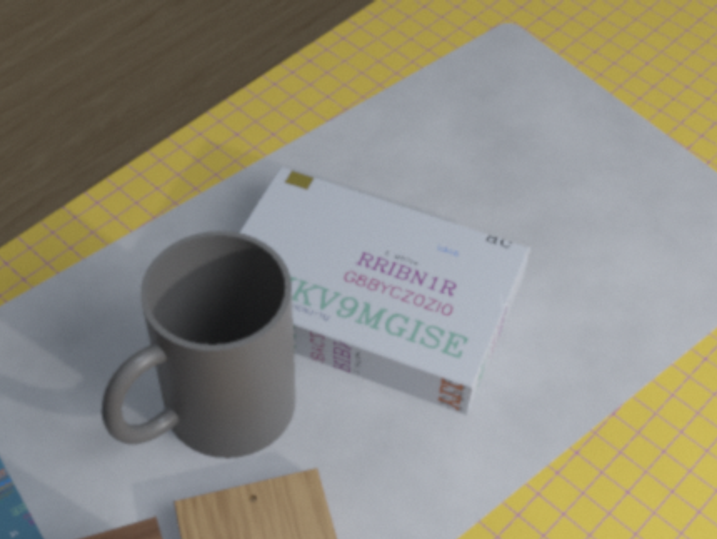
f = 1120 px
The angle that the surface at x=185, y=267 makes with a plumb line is 0 degrees.
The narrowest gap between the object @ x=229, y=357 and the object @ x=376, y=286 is 0.6 cm.
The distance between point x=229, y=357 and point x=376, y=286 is 13.5 cm.
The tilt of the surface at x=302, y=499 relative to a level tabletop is 0 degrees.
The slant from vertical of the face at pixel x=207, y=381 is 0 degrees.
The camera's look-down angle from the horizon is 52 degrees.
